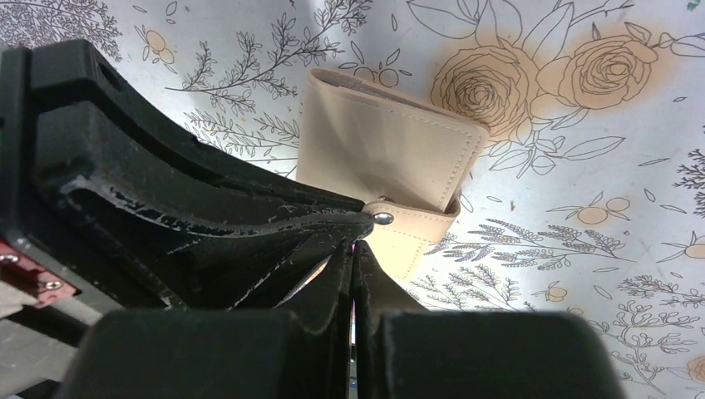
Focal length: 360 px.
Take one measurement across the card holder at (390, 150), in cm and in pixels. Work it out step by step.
Physical size ≈ 8.1 cm
Opposite edges: (300, 147), (459, 208)
Apparent size = sqrt((459 - 300)^2 + (208 - 147)^2) = 170 px
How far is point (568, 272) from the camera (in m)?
0.189
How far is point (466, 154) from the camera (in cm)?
14.5
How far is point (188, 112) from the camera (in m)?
0.197
